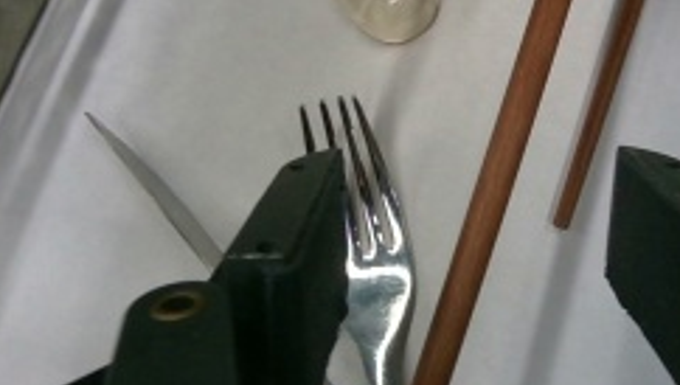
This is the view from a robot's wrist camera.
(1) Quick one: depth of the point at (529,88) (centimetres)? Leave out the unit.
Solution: 9.7
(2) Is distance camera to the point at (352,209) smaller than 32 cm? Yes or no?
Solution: Yes.
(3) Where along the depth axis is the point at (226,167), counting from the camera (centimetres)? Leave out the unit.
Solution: 18.2
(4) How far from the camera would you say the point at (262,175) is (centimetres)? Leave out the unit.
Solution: 17.9
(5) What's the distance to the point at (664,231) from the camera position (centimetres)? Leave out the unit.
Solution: 7.9
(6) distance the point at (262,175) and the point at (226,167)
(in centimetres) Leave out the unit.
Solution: 1.1
